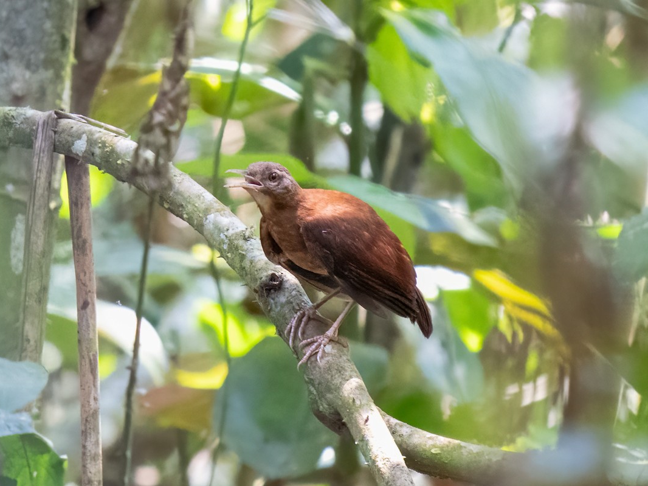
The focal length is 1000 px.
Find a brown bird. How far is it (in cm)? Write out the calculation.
Pixel: (332, 251)
Opposite edges: (233, 169), (427, 337)
Size in pixels = √((427 - 233)² + (337 - 169)²) = 257 px
Physical size ≈ 15.5 cm
Depth = focal length × physical size / size in pixels = 1000 × 15.5 / 257 = 60.3 cm
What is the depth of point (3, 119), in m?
0.54
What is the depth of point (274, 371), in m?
0.67
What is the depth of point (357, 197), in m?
0.64
